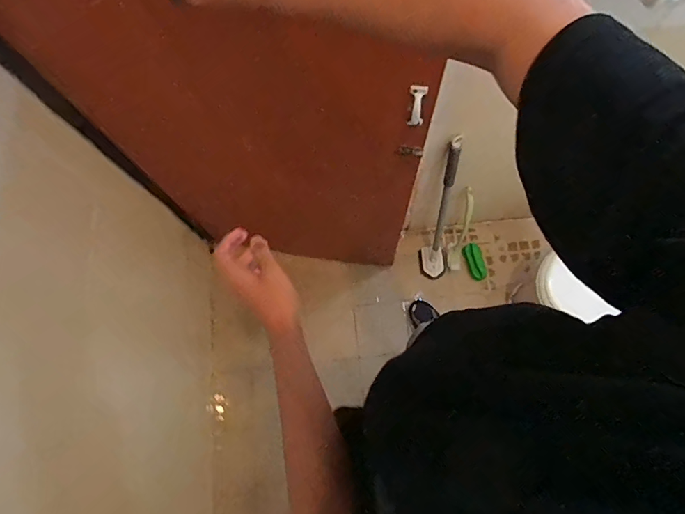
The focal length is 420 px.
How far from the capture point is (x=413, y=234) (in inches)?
69.11

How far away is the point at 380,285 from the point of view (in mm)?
1763

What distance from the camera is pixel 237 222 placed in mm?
1666

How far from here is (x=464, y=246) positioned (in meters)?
1.704

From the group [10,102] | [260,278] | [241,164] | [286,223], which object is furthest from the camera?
[286,223]

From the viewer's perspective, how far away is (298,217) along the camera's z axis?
5.302 ft

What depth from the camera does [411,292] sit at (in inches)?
69.17

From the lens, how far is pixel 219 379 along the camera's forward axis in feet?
5.427

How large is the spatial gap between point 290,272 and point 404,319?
511 mm

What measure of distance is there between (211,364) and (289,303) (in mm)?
1208

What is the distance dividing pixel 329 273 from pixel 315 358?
0.345 meters

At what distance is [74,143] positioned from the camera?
3.201 feet

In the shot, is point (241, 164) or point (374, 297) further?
point (374, 297)

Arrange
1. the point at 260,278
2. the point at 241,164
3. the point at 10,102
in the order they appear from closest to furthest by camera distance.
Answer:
the point at 260,278 → the point at 10,102 → the point at 241,164

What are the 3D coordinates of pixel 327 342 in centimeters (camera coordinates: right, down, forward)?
(-5.7, 34.9, 171.6)

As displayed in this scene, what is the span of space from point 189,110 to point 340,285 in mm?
853

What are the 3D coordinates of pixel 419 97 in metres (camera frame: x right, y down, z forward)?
(0.126, -0.258, 0.673)

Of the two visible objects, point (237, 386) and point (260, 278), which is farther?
point (237, 386)

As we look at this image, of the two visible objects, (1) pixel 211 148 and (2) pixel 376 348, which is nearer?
(1) pixel 211 148

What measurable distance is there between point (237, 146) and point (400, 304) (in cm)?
88.8

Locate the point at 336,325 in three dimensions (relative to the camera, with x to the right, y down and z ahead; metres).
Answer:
(-0.020, 0.285, 1.735)

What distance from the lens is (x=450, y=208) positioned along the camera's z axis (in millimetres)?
1716

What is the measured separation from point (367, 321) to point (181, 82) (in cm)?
110.2
